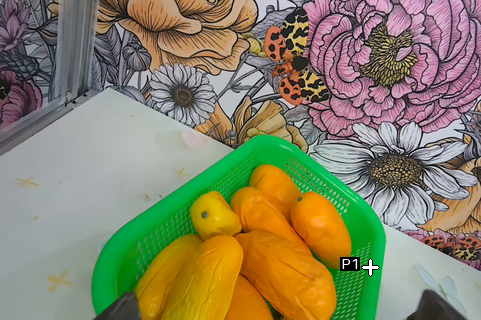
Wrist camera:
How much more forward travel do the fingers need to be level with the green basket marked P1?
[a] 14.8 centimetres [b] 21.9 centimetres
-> b
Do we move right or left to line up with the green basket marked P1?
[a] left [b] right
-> b
